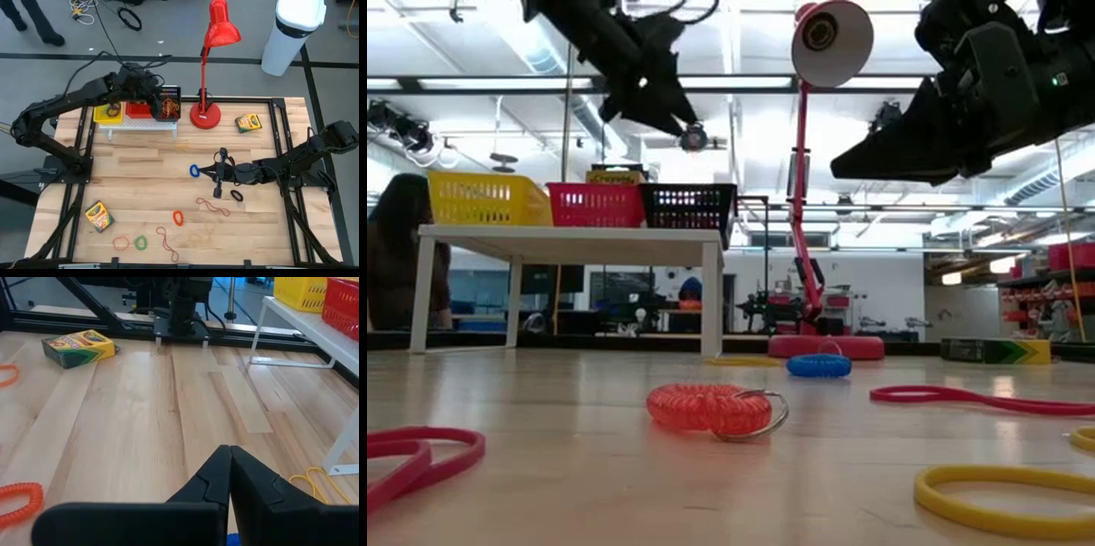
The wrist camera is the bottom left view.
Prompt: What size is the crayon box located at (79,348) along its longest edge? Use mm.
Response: approx. 114 millimeters

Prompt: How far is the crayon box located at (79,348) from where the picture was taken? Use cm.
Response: approx. 41.4 centimeters

